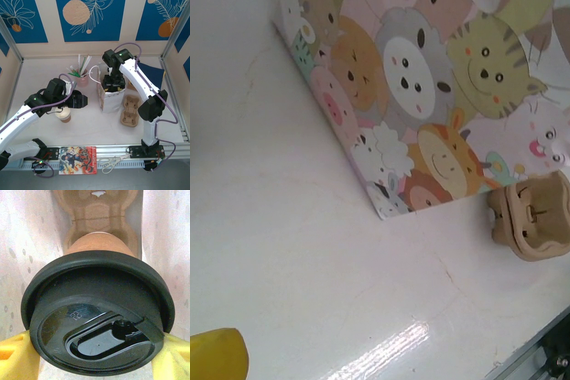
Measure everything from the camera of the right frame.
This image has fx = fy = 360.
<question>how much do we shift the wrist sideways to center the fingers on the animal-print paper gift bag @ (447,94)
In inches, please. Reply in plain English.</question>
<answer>0.5 in right, roughly.</answer>
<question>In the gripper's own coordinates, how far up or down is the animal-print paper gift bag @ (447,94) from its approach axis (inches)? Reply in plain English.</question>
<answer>1.7 in up.</answer>
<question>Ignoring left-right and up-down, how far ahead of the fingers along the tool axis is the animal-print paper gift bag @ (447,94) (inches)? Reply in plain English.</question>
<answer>That'd be 5.6 in.</answer>
